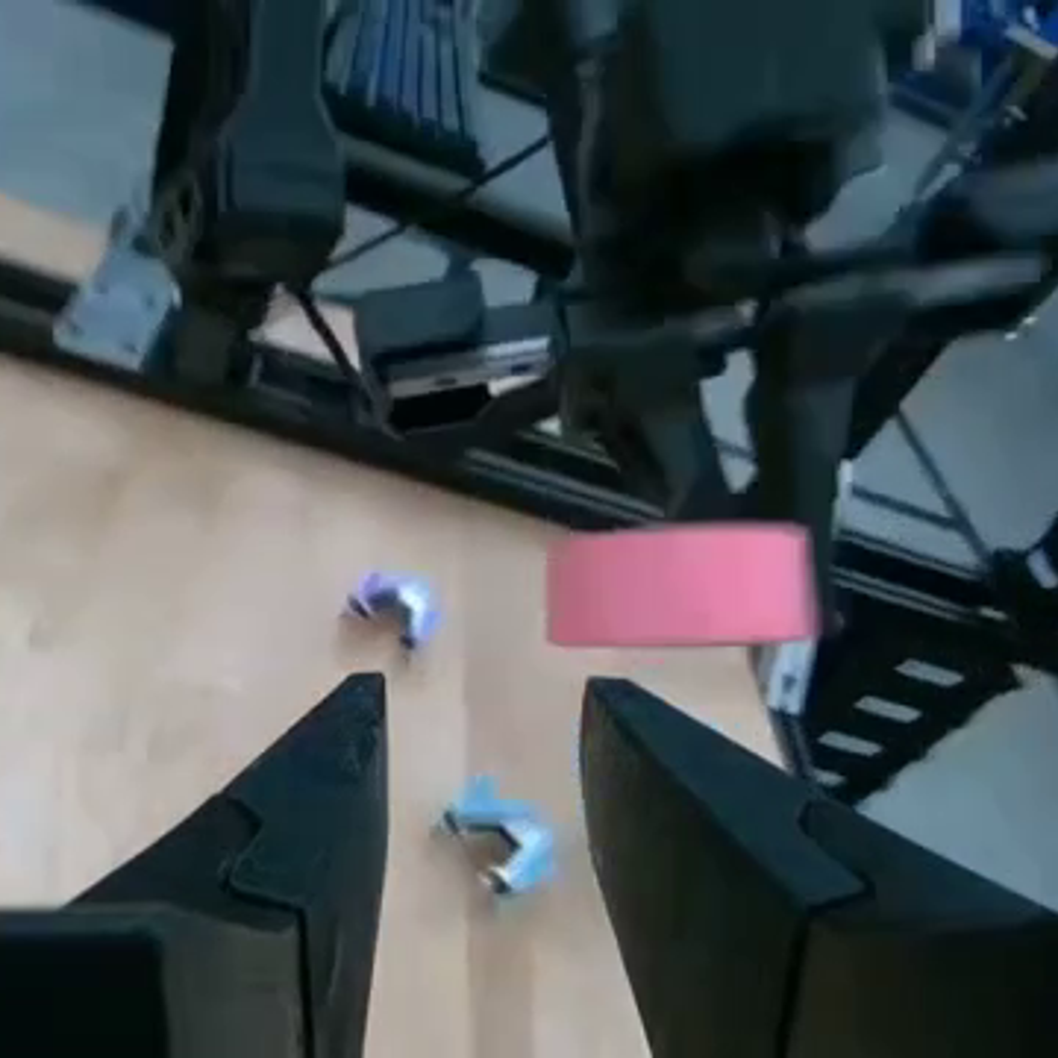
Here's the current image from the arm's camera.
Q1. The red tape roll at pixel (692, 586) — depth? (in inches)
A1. Approx. 8.1 in

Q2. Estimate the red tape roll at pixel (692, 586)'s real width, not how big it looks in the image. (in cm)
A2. Approx. 2.6 cm

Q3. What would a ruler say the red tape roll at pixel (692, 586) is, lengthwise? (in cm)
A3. Approx. 5.8 cm

